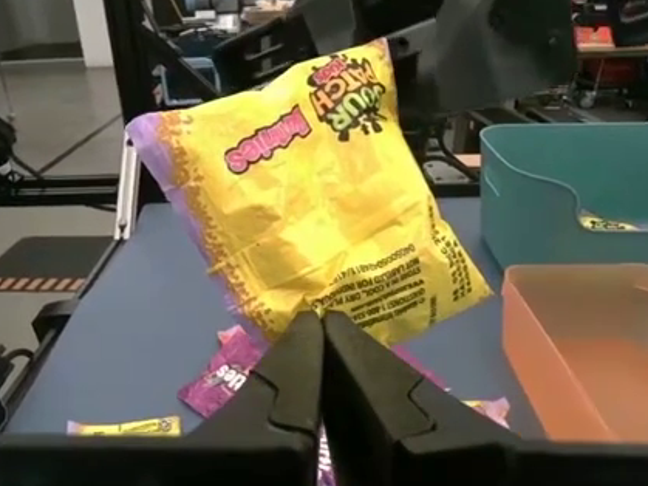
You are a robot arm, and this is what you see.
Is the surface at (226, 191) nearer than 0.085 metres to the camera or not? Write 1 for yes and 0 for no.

0

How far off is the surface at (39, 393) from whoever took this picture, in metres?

Approx. 0.362 metres.

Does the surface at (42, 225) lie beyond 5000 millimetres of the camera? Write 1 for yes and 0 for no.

0

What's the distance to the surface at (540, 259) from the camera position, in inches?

Approx. 18.7 inches.

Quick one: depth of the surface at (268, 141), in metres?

Approx. 0.115 metres.

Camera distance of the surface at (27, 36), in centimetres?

Approx. 484.0 centimetres.

